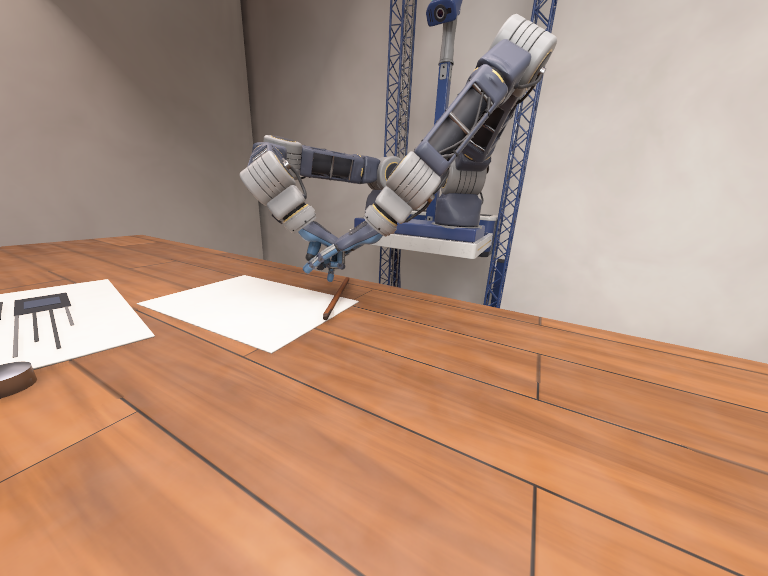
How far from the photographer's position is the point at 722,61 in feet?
3.220

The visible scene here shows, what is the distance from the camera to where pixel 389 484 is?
0.693 ft

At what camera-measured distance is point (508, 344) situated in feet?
1.389

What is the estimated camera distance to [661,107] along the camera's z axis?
1.077m

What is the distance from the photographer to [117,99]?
54.81 inches

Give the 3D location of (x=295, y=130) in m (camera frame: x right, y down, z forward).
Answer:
(-0.583, -1.038, 1.881)

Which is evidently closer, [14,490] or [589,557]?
[589,557]

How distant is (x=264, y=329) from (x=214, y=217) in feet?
6.062

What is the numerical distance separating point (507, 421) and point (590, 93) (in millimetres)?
1465

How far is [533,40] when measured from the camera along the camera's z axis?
0.488 m

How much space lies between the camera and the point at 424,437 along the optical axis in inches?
9.99

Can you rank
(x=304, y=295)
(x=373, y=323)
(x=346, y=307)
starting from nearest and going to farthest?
(x=373, y=323) < (x=346, y=307) < (x=304, y=295)

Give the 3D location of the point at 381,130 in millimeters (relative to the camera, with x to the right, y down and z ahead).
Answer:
(-14, -888, 1608)

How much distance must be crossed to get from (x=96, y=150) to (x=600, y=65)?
2.249 meters

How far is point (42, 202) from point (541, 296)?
2.330 meters

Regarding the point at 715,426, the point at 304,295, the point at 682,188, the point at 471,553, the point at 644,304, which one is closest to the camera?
the point at 471,553

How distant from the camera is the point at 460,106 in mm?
481

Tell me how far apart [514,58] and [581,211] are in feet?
3.398

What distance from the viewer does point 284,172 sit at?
49.6 cm

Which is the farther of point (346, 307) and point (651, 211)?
point (651, 211)

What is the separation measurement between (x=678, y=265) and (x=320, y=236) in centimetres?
146.5

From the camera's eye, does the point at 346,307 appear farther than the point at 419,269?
No

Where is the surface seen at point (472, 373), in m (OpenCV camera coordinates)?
(0.108, 0.105, 0.349)
